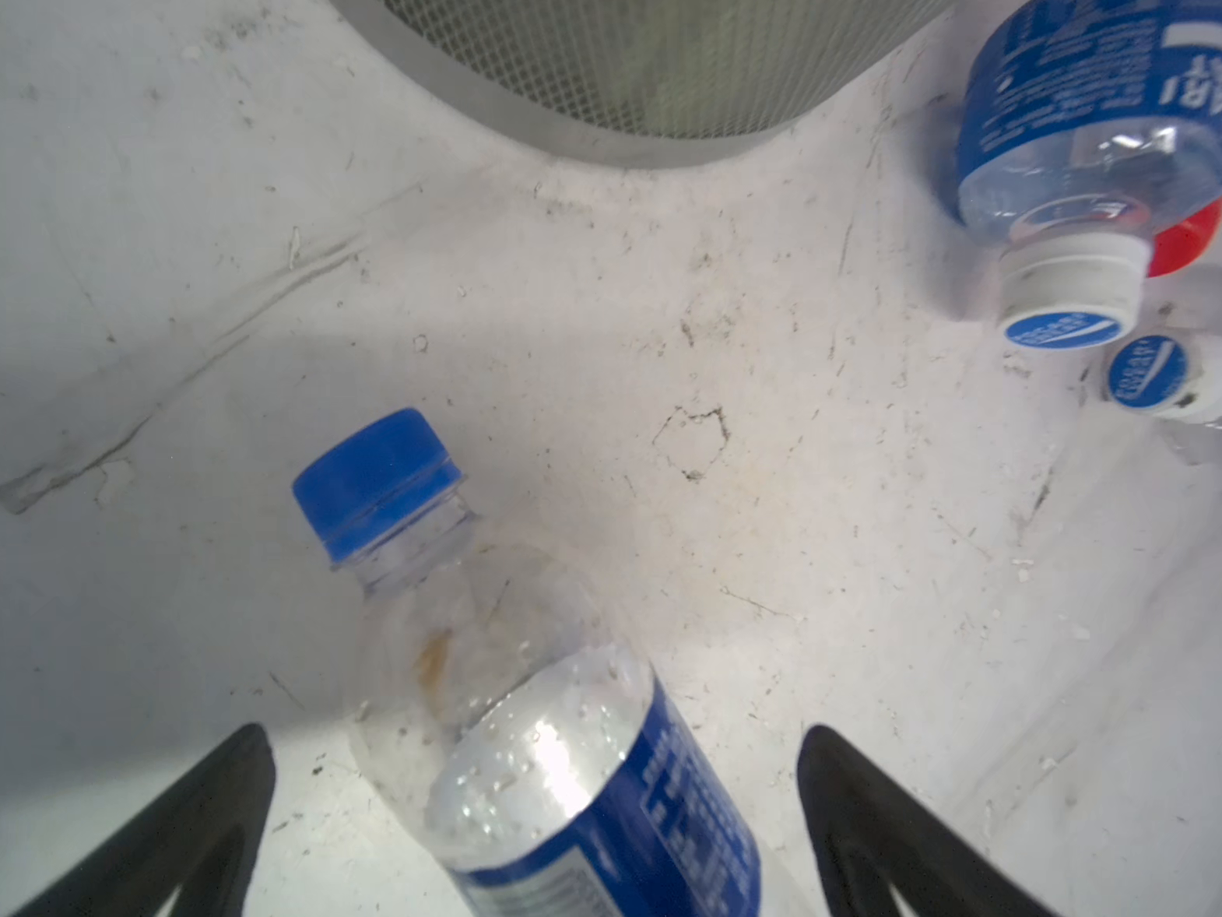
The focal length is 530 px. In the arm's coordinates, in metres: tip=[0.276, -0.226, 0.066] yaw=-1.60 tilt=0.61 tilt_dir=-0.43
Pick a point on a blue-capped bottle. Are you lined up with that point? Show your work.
Blue-capped bottle: at (535, 725)
Spot straight below the gripper: (543, 755)
Gap right in the image ≈ -0.003 m
Gap up in the image ≈ 0.008 m
Image right, in the arm's axes = (cos(yaw), sin(yaw)) = (cos(-1.60), sin(-1.60)) = (-0.029, -1.000)
Image up, in the arm's axes = (-sin(yaw), cos(yaw)) = (1.000, -0.029)
Move = gap right × image right + gap up × image up = -0.003 × (-0.029, -1.000) + 0.008 × (1.000, -0.029) = (0.008, 0.003) m
Target = tip + move = (0.276, -0.226) + (0.008, 0.003) = (0.284, -0.223) m
Length of the move = √(0.008² + 0.003²) = 0.009 m
Lined up (within 0.02 m)? 0.009 < 0.02, so yes
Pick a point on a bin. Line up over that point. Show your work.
Bin: at (656, 79)
Spot straight below the gripper: (543, 755)
Gap right in the image ≈ 0.029 m
Gap up in the image ≈ 0.133 m
Image right, in the arm's axes = (cos(yaw), sin(yaw)) = (cos(-1.60), sin(-1.60)) = (-0.029, -1.000)
Image up, in the arm's axes = (-sin(yaw), cos(yaw)) = (1.000, -0.029)
Move = gap right × image right + gap up × image up = 0.029 × (-0.029, -1.000) + 0.133 × (1.000, -0.029) = (0.132, -0.033) m
Target = tip + move = (0.276, -0.226) + (0.132, -0.033) = (0.408, -0.259) m
Length of the move = √(0.132² + (-0.033)²) = 0.136 m
Lined up before the move (within 0.02 m)? 0.136 ≥ 0.02, so no
